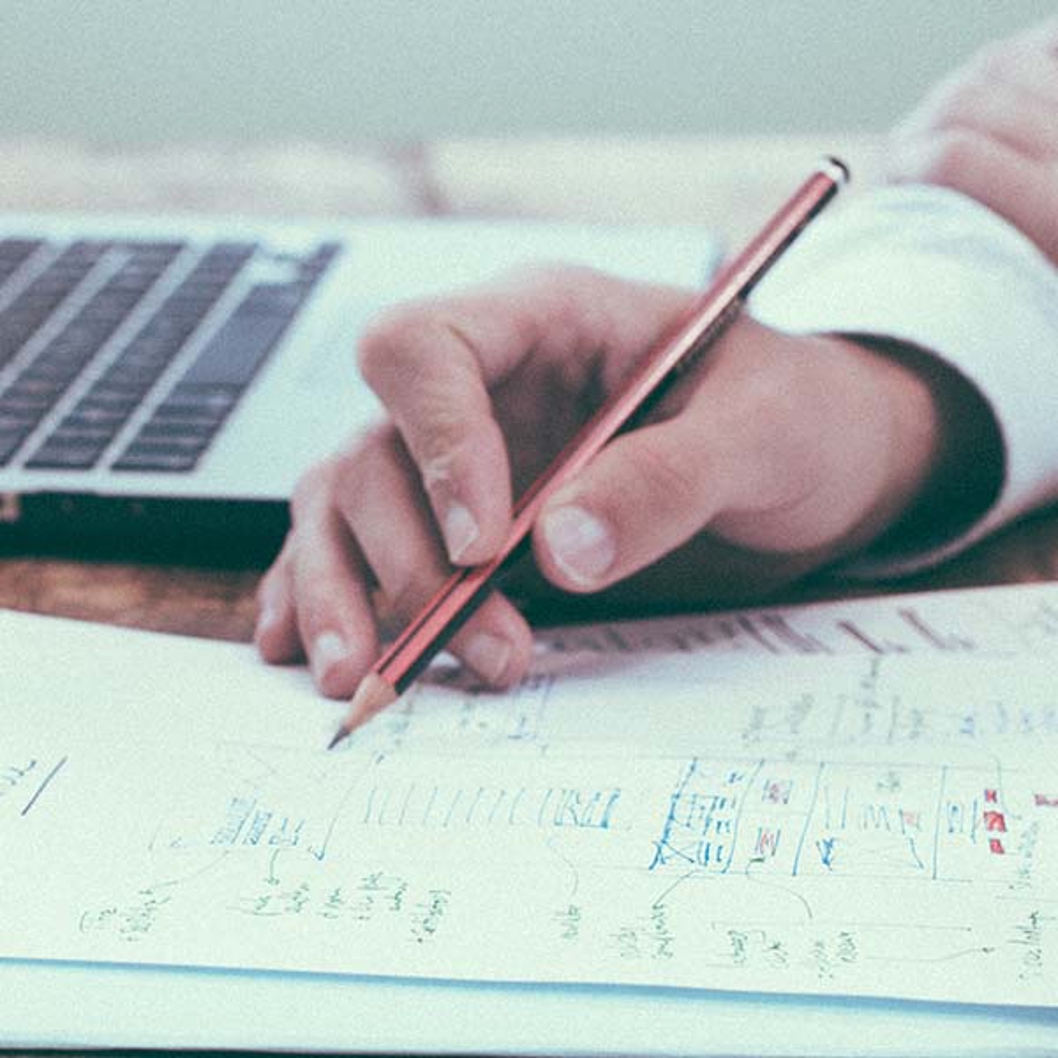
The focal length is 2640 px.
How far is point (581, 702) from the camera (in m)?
0.511
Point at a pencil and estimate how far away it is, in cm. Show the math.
Position in the image: (589, 443)
Edges: (330, 745), (838, 163)
Apparent size = √((838 - 330)² + (745 - 163)²) = 773 px
Physical size ≈ 15.5 cm
Depth = focal length · physical size / apparent size = 2640 · 15.5 / 773 = 52.9 cm
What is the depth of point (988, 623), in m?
0.533
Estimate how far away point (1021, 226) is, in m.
0.634
